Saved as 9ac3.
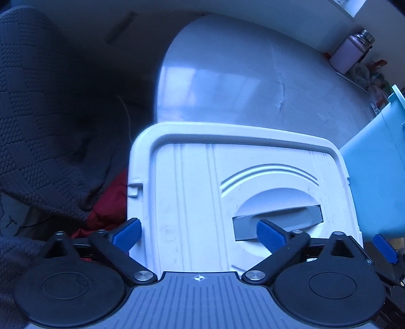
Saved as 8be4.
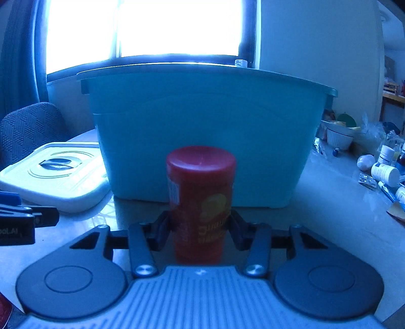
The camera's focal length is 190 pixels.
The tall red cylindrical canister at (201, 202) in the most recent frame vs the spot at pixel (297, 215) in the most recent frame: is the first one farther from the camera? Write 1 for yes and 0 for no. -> 0
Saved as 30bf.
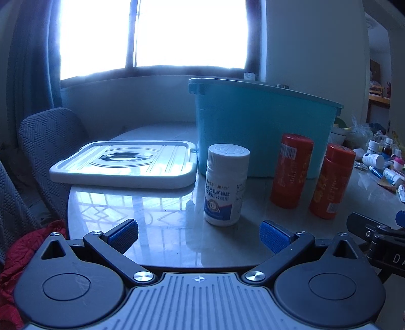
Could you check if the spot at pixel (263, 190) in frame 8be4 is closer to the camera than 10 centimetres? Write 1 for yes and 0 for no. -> 0
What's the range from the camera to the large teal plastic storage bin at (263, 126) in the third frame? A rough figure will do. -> 30 centimetres
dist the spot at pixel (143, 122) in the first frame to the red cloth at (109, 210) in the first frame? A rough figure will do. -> 29 centimetres
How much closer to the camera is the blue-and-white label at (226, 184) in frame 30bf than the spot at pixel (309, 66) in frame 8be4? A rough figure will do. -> 47 centimetres
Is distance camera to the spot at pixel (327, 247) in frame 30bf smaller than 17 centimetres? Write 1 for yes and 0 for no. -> 1
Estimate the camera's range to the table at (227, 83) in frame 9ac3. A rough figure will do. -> 24 centimetres
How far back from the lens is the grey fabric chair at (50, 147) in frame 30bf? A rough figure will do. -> 61 centimetres
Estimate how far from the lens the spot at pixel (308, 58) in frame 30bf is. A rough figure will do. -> 78 centimetres
